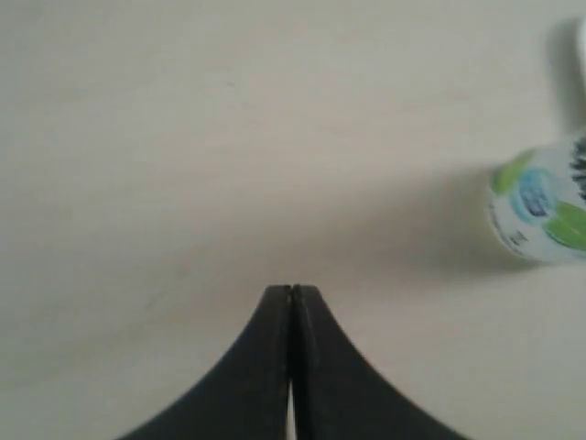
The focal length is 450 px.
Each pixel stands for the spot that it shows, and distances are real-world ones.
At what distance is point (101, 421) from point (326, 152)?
215 millimetres

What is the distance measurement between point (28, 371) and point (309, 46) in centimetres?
27.6

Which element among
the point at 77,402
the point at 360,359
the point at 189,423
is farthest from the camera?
the point at 77,402

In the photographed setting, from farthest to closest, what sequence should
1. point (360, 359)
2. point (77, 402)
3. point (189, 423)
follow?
1. point (77, 402)
2. point (360, 359)
3. point (189, 423)

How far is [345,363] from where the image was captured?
8.0cm

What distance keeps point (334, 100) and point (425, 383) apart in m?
0.191

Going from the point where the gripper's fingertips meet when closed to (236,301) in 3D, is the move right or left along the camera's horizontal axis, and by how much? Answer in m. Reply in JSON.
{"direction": "left", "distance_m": 0.036}

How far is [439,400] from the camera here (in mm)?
274

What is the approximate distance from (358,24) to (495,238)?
0.175 metres

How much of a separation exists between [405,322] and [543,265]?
9.7 centimetres

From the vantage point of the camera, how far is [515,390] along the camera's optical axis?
27.5cm

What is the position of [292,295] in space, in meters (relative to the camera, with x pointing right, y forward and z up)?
(0.000, 0.109, -0.023)

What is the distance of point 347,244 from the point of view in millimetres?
293

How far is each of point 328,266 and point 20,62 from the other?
9.83 inches

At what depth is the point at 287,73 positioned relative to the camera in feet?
1.032

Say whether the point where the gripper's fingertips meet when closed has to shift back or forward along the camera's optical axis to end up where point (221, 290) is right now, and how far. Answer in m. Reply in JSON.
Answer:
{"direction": "forward", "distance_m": 0.165}

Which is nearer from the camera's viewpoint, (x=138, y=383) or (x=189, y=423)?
(x=189, y=423)

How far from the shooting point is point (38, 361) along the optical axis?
27.5 centimetres

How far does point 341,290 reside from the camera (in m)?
0.287

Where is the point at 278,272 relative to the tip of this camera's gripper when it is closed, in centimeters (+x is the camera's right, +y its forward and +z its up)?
(-1.0, 16.8, -1.5)

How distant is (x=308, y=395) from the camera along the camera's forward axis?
73 mm

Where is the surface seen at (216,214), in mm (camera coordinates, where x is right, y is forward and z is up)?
(-49, 295, -10)

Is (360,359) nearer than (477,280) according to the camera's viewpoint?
Yes

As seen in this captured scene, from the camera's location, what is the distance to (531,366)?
27.8cm

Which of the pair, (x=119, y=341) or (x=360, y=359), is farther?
(x=119, y=341)

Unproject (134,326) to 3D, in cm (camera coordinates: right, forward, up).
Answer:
(-9.7, 27.9, -7.8)

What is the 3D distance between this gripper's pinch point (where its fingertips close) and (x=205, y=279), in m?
0.176
